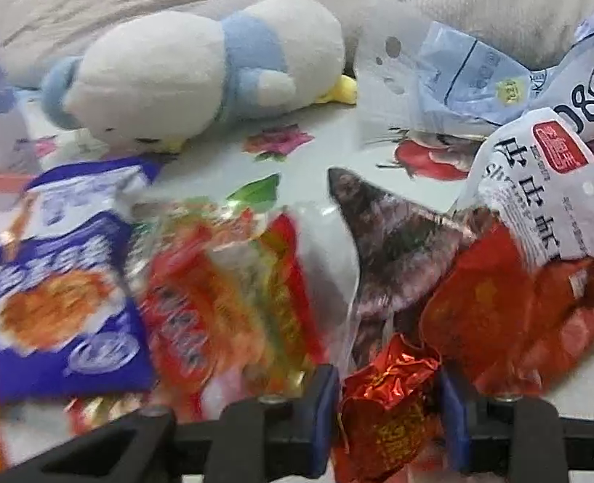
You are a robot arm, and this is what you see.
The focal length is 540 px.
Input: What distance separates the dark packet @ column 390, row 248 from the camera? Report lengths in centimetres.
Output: Approx. 24.2 centimetres
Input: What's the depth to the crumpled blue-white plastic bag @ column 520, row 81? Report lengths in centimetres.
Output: Approx. 40.6 centimetres
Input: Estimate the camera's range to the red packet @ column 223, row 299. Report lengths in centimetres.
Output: Approx. 22.7 centimetres
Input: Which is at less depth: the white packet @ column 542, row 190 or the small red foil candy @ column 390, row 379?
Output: The small red foil candy
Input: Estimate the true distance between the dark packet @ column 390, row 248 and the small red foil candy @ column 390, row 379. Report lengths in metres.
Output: Approx. 0.121 metres
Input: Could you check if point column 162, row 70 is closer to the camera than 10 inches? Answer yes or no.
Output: No
